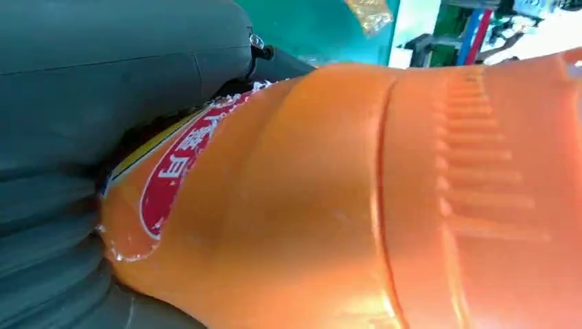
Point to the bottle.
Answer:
[357,199]

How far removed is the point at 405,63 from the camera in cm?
88.0
